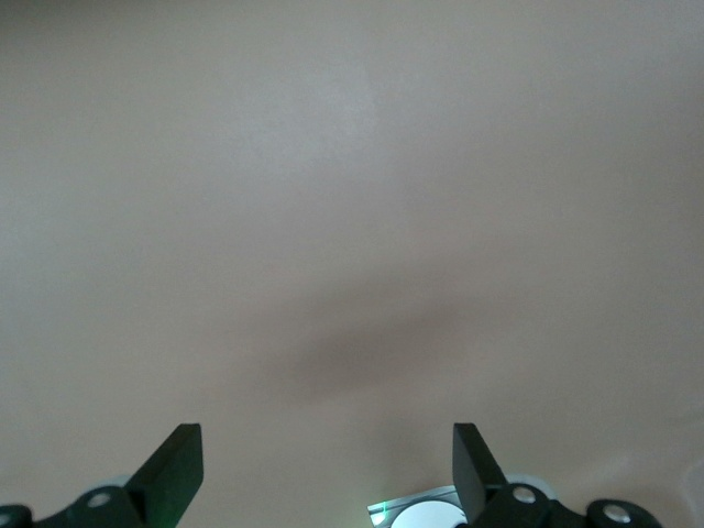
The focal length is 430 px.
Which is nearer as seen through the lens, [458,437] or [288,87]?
[458,437]

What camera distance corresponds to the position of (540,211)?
1.970 feet

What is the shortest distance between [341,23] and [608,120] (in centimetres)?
38.2

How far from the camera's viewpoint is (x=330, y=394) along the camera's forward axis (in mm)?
652

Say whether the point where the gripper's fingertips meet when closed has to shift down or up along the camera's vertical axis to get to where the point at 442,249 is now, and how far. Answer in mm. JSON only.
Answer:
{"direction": "up", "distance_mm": 90}

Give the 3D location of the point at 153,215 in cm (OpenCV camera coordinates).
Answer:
(-28.2, -7.5, 59.2)

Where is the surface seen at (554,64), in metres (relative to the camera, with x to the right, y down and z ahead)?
(0.266, -0.272, 0.563)

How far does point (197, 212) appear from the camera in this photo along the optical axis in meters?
0.592

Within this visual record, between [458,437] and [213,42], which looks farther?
[213,42]

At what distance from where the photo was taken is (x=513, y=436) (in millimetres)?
666

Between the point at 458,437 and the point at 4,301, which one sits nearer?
the point at 458,437

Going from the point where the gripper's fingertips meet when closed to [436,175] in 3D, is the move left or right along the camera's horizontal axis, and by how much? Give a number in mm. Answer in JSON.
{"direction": "right", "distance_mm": 121}

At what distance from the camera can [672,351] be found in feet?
2.107

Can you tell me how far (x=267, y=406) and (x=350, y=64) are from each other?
504 mm

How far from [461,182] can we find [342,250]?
19.0 cm

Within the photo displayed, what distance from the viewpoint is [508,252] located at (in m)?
0.611

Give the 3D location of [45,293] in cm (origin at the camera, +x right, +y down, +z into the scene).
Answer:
(-45.0, 3.5, 61.3)

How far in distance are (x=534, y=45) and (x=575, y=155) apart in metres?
0.157

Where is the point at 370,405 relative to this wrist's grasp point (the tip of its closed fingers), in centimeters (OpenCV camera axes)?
(3.3, 14.8, 49.1)

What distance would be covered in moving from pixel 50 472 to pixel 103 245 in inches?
15.13

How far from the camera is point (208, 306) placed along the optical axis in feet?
2.035

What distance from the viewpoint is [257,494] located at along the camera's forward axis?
2.233ft

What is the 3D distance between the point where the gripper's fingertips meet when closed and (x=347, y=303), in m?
0.460

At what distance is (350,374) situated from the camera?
64.6 cm

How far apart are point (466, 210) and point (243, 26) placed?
38.1 centimetres
